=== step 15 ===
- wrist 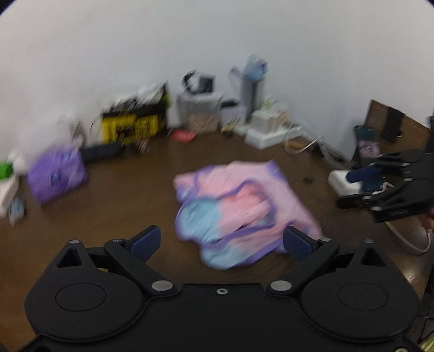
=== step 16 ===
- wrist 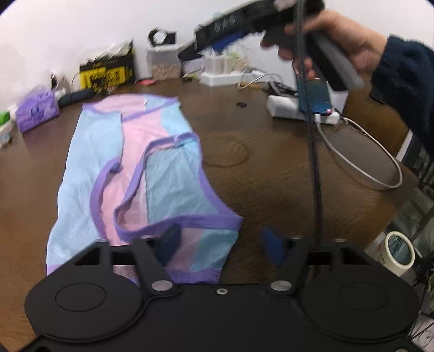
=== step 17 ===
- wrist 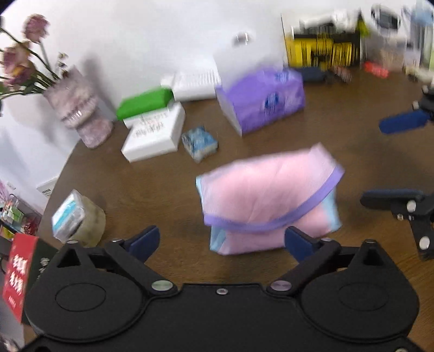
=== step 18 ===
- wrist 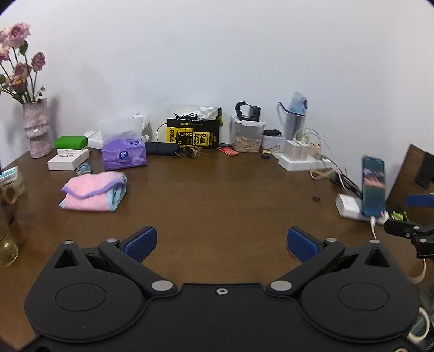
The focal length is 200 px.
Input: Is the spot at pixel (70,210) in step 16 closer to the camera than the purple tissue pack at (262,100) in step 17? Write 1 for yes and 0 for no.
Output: 1
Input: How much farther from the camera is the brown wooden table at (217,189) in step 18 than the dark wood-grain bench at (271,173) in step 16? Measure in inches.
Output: 10 inches.
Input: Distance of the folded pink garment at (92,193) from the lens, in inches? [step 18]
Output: 14 inches.
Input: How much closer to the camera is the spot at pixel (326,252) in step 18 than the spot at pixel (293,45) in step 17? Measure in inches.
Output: 13 inches.
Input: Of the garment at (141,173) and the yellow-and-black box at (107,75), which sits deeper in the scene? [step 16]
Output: The yellow-and-black box.
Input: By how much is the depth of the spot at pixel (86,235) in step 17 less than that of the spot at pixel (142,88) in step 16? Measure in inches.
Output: 10 inches.
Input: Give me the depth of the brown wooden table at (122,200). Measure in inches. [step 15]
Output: 12 inches.
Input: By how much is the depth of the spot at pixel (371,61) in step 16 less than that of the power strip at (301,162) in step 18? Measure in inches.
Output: 20 inches.
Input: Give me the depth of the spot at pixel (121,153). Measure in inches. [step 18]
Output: 21 inches.
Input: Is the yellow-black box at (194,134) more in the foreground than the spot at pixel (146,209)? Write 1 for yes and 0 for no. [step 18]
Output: 0
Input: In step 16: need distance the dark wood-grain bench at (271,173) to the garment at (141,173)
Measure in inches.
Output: 6 inches.
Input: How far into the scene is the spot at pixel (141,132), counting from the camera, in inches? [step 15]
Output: 19 inches.
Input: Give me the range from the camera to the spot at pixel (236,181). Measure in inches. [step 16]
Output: 9 inches.
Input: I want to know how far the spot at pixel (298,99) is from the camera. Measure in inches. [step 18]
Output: 29 inches.
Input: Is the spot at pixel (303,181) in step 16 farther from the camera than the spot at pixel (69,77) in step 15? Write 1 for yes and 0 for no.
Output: 0
